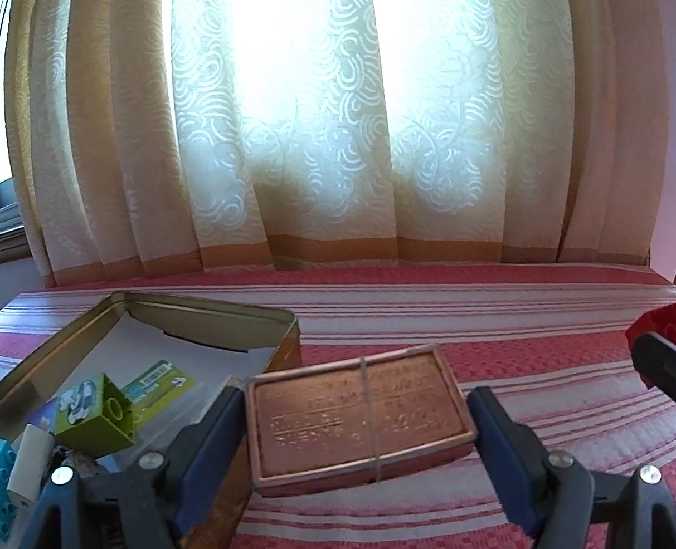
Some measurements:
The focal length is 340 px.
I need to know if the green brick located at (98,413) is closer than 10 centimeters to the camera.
No

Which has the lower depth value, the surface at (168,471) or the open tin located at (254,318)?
The surface at (168,471).

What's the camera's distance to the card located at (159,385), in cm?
About 19.0 centimeters.

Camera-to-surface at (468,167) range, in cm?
Maybe 38.0 centimeters.

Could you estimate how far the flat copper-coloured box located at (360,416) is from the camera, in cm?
It's 10.1 centimeters away.

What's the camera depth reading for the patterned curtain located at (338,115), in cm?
34.6 centimeters, roughly.

